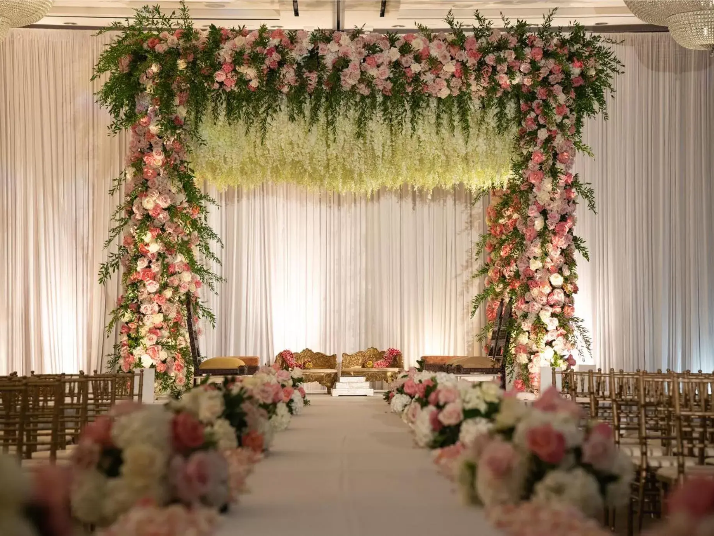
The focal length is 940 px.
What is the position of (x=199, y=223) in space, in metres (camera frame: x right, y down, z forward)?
(-1.71, -0.49, 10.20)

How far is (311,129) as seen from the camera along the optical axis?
33.0ft

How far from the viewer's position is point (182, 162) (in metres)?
9.98

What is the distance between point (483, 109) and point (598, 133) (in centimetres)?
346

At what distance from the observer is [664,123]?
42.1ft

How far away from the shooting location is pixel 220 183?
37.5ft

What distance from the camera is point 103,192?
1280 cm

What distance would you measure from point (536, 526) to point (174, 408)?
1.23m

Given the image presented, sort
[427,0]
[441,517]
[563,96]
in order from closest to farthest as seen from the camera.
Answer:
1. [441,517]
2. [563,96]
3. [427,0]

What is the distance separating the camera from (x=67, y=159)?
12.7 metres

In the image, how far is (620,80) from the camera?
12927mm

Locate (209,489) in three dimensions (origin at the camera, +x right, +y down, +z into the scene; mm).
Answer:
(-421, 632, 2684)

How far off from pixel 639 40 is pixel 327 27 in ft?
14.1

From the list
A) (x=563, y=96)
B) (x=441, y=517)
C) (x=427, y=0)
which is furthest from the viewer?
(x=427, y=0)

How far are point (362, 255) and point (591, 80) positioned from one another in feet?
15.6

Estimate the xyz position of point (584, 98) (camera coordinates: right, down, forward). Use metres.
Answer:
(2.43, -1.80, 10.00)

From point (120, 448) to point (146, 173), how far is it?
738 cm

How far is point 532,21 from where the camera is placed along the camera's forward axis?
12.5 meters

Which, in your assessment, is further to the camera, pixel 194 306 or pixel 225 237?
pixel 225 237

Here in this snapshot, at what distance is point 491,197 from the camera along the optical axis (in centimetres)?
1264

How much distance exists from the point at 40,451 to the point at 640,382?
3.81 metres

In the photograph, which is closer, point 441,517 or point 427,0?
point 441,517
